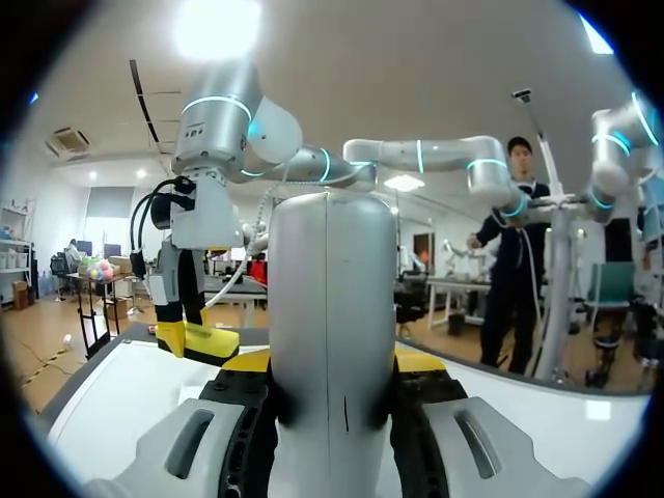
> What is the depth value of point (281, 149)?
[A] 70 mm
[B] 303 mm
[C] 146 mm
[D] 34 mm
[B] 303 mm
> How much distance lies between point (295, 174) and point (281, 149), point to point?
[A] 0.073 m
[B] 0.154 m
[B] 0.154 m
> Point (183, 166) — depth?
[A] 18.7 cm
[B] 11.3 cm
[A] 18.7 cm
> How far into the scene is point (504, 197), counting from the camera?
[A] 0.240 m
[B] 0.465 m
[B] 0.465 m
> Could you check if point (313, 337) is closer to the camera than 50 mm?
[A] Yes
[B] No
[B] No
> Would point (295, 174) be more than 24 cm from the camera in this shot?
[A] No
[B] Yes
[B] Yes
